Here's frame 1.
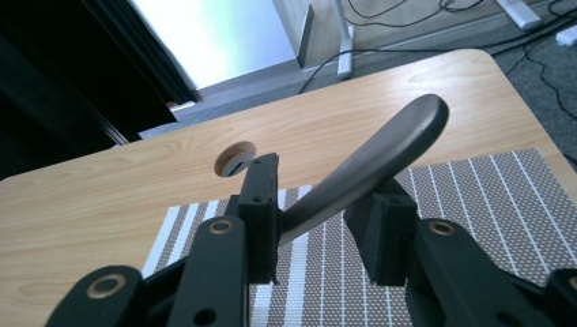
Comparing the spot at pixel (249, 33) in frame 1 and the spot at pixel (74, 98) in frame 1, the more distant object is the spot at pixel (249, 33) in frame 1.
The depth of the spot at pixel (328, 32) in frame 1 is 1.87m.
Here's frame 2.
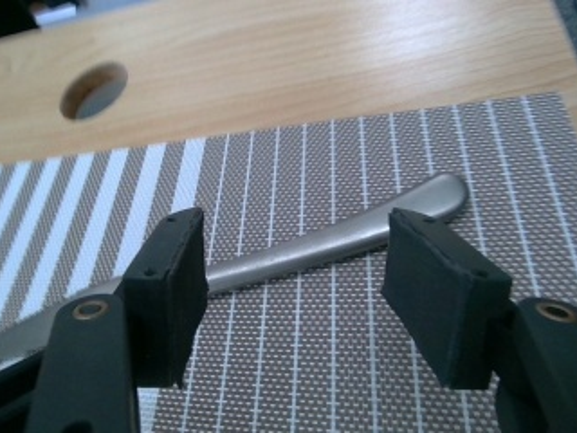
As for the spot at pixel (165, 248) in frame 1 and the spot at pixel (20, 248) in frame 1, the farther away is the spot at pixel (20, 248) in frame 1.
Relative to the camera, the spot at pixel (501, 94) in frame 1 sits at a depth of 0.23m.
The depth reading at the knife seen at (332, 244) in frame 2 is 0.15m.
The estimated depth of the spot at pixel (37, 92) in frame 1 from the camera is 1.29m.
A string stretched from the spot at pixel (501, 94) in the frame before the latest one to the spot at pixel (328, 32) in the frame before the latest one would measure 1.82m.
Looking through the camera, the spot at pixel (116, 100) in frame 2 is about 0.23m away.
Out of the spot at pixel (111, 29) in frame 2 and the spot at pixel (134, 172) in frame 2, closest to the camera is the spot at pixel (134, 172) in frame 2.
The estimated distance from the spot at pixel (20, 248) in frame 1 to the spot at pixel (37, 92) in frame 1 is 1.27m.
